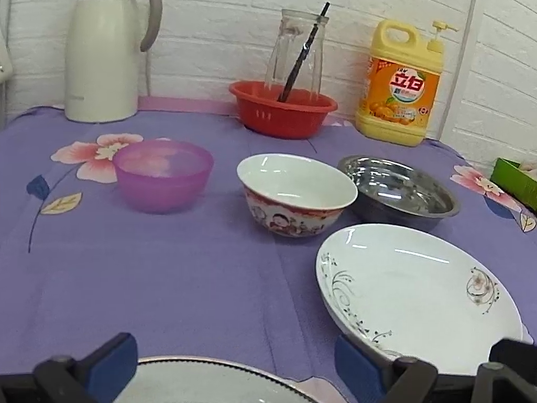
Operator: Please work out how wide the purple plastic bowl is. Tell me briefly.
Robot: About 8.5 cm, judging by the image.
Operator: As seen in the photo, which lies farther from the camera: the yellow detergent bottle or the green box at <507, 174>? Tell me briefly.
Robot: The green box, it's more distant.
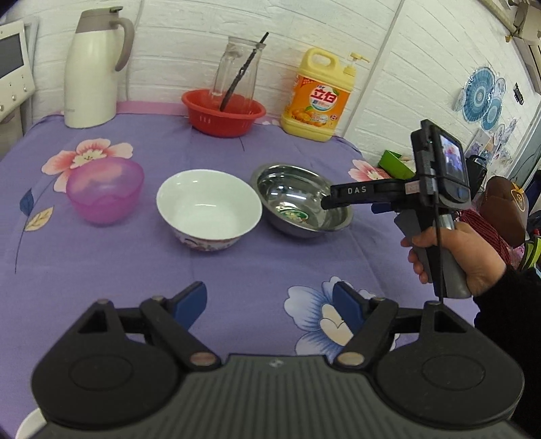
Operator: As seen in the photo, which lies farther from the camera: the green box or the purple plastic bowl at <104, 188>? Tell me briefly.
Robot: The green box, it's more distant.
